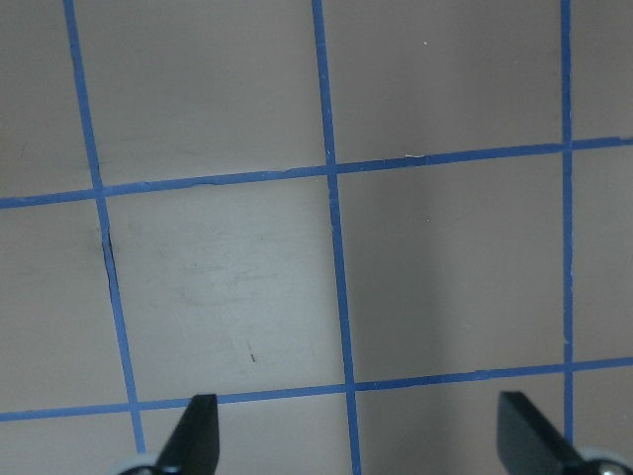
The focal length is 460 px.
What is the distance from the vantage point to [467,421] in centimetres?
50.9

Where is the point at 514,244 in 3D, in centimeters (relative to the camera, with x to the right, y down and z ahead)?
(20.3, 0.9, 48.0)

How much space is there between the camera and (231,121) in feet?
1.509

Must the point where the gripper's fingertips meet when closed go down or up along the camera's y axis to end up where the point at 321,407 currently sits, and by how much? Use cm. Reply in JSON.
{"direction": "down", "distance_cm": 13.0}

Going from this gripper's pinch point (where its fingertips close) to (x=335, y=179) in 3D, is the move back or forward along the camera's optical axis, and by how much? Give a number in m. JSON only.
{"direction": "forward", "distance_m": 0.309}

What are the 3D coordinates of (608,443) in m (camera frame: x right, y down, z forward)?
(0.326, 0.234, 0.515)

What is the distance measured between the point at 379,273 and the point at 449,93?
196mm

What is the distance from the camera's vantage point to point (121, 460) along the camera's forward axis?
51.6 centimetres

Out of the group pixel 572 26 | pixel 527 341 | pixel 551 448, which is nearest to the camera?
pixel 551 448

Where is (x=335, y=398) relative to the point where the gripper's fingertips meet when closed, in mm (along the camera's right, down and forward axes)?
(5, 120, 344)

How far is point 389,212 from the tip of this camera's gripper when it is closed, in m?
0.330

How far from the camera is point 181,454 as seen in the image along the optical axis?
4.36 inches

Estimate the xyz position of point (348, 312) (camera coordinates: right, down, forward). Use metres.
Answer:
(0.030, 0.081, 0.490)

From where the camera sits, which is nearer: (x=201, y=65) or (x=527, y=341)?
(x=201, y=65)

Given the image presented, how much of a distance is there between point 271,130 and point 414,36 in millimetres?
168

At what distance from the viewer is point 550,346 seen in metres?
0.497

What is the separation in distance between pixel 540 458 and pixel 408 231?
14.48 inches

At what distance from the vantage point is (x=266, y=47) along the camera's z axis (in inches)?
17.69

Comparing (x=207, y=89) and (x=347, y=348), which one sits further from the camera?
(x=347, y=348)

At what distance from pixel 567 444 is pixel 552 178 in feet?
1.354

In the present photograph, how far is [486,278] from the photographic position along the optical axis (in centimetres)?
48.5

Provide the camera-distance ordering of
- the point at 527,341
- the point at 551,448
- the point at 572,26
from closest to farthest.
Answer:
the point at 551,448, the point at 572,26, the point at 527,341

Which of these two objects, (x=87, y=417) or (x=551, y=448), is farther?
(x=87, y=417)

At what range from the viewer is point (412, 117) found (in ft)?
1.509

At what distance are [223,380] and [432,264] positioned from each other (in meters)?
0.260

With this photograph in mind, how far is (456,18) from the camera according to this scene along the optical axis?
1.462ft

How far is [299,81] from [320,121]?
0.144 feet
